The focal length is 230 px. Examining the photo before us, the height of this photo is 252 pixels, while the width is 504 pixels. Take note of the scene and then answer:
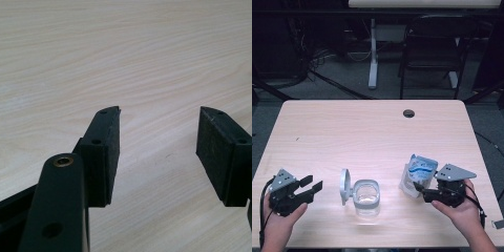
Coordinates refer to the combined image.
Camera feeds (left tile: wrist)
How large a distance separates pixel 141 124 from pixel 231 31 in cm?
29.4

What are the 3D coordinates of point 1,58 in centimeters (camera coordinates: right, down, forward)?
(-15.1, -8.3, 29.0)

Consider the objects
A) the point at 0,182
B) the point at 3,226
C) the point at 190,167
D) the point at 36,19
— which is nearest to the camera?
the point at 3,226

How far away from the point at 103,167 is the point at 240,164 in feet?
0.160

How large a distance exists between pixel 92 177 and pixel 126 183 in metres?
0.121

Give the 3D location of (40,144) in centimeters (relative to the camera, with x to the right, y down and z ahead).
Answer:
(-7.9, 1.7, 21.9)

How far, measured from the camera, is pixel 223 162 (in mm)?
83

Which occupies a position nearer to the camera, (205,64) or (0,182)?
(0,182)

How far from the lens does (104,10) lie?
0.394m

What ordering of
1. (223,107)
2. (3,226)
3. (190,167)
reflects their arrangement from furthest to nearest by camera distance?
(223,107) > (190,167) > (3,226)

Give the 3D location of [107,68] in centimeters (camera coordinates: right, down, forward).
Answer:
(-2.3, -7.4, 29.7)

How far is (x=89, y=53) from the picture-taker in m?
0.314

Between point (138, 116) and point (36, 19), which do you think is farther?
point (36, 19)

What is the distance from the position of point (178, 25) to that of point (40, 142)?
1.017ft

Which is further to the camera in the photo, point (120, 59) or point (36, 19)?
point (36, 19)

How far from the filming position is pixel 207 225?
183mm

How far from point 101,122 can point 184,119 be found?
17.5 centimetres

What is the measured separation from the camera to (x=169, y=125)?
24.7 cm

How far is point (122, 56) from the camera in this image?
317 millimetres

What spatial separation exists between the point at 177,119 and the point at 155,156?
58 millimetres

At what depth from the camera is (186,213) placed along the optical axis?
0.188 meters

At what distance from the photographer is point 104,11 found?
1.286 feet

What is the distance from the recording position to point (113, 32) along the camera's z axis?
1.165 ft
